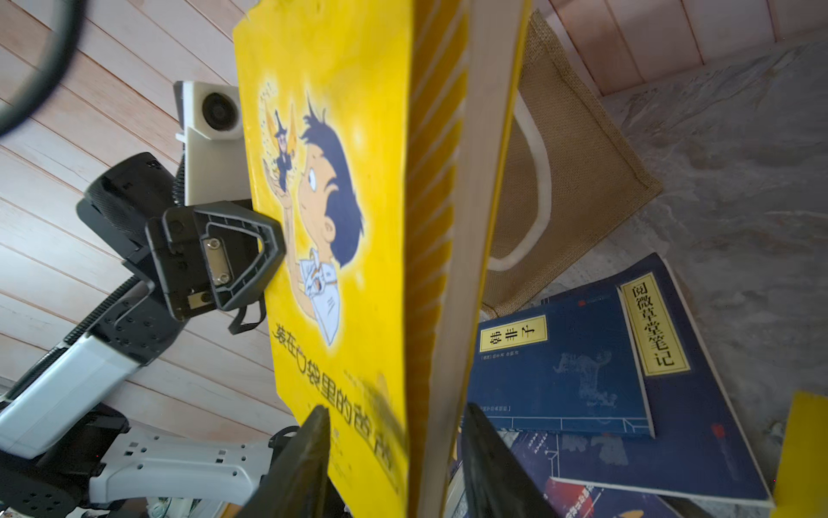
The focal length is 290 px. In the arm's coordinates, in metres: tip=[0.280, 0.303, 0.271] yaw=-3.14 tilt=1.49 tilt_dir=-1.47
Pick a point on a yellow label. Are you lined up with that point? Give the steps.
Yellow label: at (660, 349)
Spot straight below the gripper: (400, 421)
Gap right in the picture ~ 0.066 m
Gap up in the picture ~ 0.115 m
Picture right, in the arm's axes = (cos(yaw), sin(yaw)) = (cos(-3.14), sin(-3.14)) = (-1.000, -0.002)
Picture up, in the arm's axes = (-sin(yaw), cos(yaw)) = (0.002, -1.000)
Move = gap right * picture right + gap up * picture up = 0.066 * (-1.000, -0.002) + 0.115 * (0.002, -1.000) = (-0.066, -0.115) m
Target = tip + move = (0.280, 0.303) + (-0.066, -0.115) = (0.214, 0.188) m
Length of the move = sqrt((-0.066)**2 + (-0.115)**2) = 0.133 m
Lined up (within 0.02 m)? 0.133 >= 0.02, so no
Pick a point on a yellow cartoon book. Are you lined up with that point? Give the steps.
Yellow cartoon book: at (377, 87)
Spot straight below the gripper: (400, 421)
Gap right in the picture ~ 0.063 m (as if seen from straight overhead; perspective puts the point's pixel left of the landing spot)
Gap up in the picture ~ 0.028 m
Picture right, in the arm's axes = (cos(yaw), sin(yaw)) = (cos(-3.14), sin(-3.14)) = (-1.000, -0.002)
Picture up, in the arm's axes = (-sin(yaw), cos(yaw)) = (0.002, -1.000)
Move = gap right * picture right + gap up * picture up = 0.063 * (-1.000, -0.002) + 0.028 * (0.002, -1.000) = (-0.063, -0.028) m
Target = tip + move = (0.280, 0.303) + (-0.063, -0.028) = (0.217, 0.275) m
Length of the move = sqrt((-0.063)**2 + (-0.028)**2) = 0.069 m
Lined up (within 0.02 m)? 0.069 >= 0.02, so no
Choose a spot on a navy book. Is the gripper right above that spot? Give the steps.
Navy book: at (556, 374)
Spot straight below the gripper: (400, 421)
Gap right in the picture ~ -0.019 m (as if seen from straight overhead; perspective puts the point's pixel right of the landing spot)
Gap up in the picture ~ 0.133 m
Picture right, in the arm's axes = (cos(yaw), sin(yaw)) = (cos(-3.14), sin(-3.14)) = (-1.000, -0.002)
Picture up, in the arm's axes = (-sin(yaw), cos(yaw)) = (0.002, -1.000)
Move = gap right * picture right + gap up * picture up = -0.019 * (-1.000, -0.002) + 0.133 * (0.002, -1.000) = (0.019, -0.133) m
Target = tip + move = (0.280, 0.303) + (0.019, -0.133) = (0.299, 0.170) m
Length of the move = sqrt(0.019**2 + (-0.133)**2) = 0.134 m
Lined up (within 0.02 m)? 0.134 >= 0.02, so no
